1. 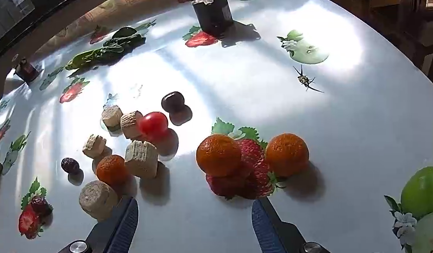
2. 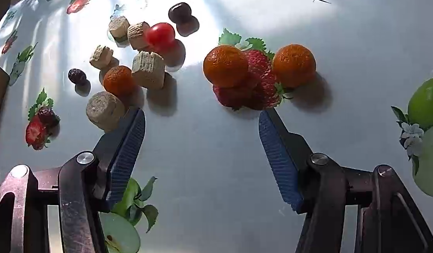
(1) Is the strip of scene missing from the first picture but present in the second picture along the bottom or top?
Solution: Bottom.
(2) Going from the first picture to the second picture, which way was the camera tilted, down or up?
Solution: Down.
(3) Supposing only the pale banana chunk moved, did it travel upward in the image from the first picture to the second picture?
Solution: Yes.
